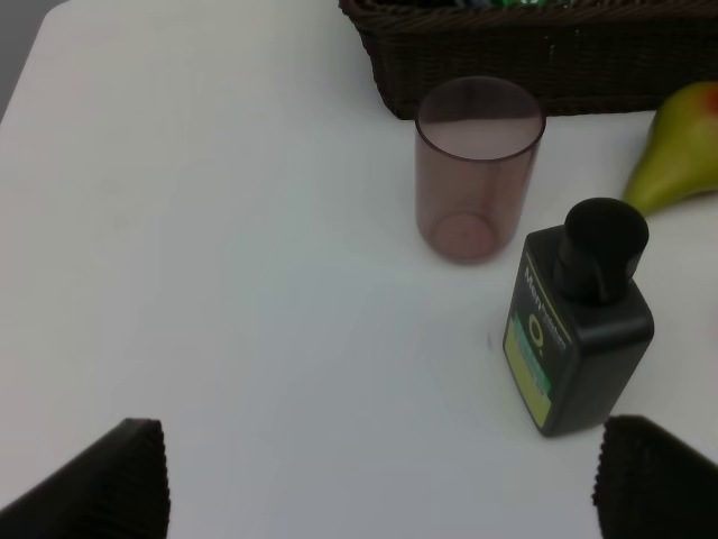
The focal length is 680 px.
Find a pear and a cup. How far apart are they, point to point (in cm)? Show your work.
Pear: at (679, 147), depth ~ 39.9 cm
Cup: at (479, 168), depth ~ 33.7 cm
Offset across the image ~ 12.8 cm
Depth offset = 39.9 - 33.7 = 6.2 cm
Distance = sqrt(offset across the image**2 + depth offset**2) = sqrt(12.8**2 + 6.2**2) = 14.2 cm
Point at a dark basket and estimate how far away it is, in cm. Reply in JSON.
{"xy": [539, 57], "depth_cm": 42.8}
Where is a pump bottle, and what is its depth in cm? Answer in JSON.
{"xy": [578, 326], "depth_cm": 26.9}
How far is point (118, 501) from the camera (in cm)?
10.1
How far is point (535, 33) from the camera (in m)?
0.410
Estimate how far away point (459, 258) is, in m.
0.405
